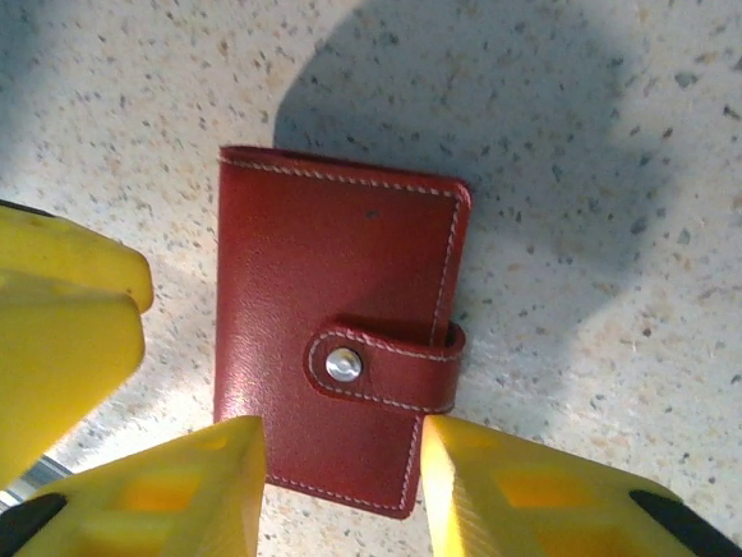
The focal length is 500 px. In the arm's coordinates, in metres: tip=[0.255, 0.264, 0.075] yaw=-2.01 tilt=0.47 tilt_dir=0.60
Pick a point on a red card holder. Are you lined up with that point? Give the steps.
Red card holder: at (340, 345)
Spot straight below the gripper: (407, 353)
Error right in the image ~ -0.017 m
Error up in the image ~ 0.000 m
Image right, in the arm's axes = (cos(yaw), sin(yaw)) = (cos(-2.01), sin(-2.01)) = (-0.425, -0.905)
Image up, in the arm's axes = (-sin(yaw), cos(yaw)) = (0.905, -0.425)
Move = error right * image right + error up * image up = -0.017 * (-0.425, -0.905) + 0.000 * (0.905, -0.425) = (0.007, 0.015) m
New position = tip + move = (0.255, 0.264) + (0.007, 0.015) = (0.262, 0.279) m
Distance to move = sqrt(0.007**2 + 0.015**2) = 0.017 m
Lined up (within 0.02 m)? 0.017 < 0.02, so yes
